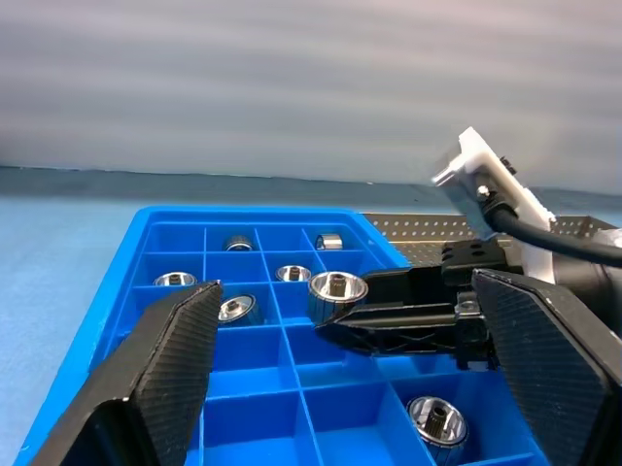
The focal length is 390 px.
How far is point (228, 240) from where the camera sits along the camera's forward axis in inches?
15.08

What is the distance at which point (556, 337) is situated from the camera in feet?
0.228

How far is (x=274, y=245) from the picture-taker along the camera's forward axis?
0.411 metres

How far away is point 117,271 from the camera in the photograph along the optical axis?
25.7 cm

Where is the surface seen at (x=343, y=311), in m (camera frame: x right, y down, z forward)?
(0.018, 0.043, 0.222)

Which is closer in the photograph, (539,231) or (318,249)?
(539,231)

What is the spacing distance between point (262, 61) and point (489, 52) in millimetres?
404

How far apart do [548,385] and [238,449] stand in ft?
0.590

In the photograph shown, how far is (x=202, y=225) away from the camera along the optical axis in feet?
1.253

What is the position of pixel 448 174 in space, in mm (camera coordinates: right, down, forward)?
(60, -28, 169)

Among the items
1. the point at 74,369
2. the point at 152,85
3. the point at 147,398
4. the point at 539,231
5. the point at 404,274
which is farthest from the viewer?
the point at 152,85

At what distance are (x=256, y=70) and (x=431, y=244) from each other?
38.9 centimetres

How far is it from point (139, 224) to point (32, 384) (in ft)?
0.463

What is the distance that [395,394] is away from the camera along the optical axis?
207mm

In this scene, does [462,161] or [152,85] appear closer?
[462,161]

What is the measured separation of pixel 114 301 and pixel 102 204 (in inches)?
13.46

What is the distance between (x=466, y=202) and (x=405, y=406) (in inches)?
5.10

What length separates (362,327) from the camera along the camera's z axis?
0.680 feet

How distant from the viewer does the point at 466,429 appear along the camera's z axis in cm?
21.0

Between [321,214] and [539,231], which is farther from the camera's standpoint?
[321,214]

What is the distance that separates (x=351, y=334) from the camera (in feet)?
0.704

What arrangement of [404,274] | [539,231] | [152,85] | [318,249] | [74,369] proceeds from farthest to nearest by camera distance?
1. [152,85]
2. [318,249]
3. [404,274]
4. [74,369]
5. [539,231]

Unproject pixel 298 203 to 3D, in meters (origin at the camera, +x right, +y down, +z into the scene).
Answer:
(-0.021, -0.054, 0.614)
